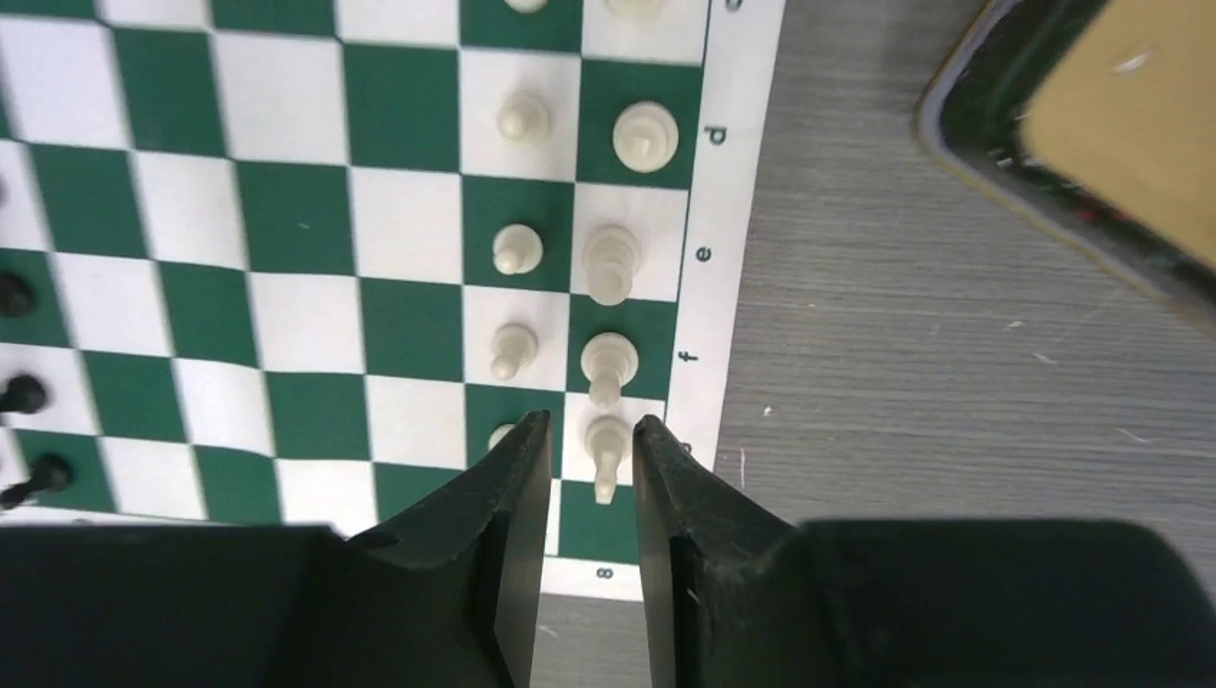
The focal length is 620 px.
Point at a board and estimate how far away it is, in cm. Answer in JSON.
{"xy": [267, 179], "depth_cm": 20.3}
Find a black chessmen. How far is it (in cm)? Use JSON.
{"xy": [52, 476], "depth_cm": 24.4}
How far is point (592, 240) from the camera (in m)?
0.200
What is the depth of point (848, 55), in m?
0.182
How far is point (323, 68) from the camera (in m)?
0.190
